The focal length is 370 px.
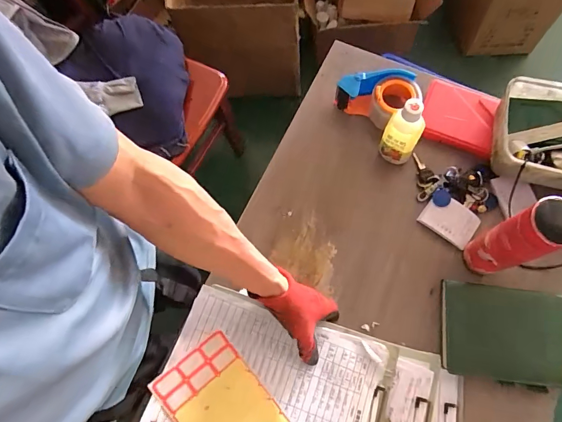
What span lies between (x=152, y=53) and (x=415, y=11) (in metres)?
0.79

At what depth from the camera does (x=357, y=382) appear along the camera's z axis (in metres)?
0.54

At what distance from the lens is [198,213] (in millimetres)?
403

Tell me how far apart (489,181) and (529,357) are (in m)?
0.30

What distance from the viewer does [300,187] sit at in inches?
27.02

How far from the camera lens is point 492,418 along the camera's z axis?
0.53 m

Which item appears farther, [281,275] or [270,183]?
[270,183]

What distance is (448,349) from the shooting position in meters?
0.57

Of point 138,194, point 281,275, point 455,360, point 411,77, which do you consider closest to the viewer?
point 138,194

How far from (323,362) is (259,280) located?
0.18m

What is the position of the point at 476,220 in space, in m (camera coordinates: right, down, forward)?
(0.344, 0.017, 0.625)

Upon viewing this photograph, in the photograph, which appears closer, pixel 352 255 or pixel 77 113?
pixel 77 113

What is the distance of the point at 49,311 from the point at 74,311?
2.8 centimetres

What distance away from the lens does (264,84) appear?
1432 millimetres

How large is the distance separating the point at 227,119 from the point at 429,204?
0.86 m

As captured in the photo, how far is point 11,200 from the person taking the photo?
0.23 meters

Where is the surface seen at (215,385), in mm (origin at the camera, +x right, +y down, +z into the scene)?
(-91, 246, 534)

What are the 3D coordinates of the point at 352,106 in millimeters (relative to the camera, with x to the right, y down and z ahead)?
(137, -199, 692)

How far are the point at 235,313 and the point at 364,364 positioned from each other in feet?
0.67

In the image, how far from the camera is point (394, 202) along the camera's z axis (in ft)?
2.17

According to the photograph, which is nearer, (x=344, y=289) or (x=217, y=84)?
(x=344, y=289)

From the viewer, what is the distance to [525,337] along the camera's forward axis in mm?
540

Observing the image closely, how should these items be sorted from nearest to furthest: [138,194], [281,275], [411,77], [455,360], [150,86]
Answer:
[138,194] < [281,275] < [455,360] < [411,77] < [150,86]
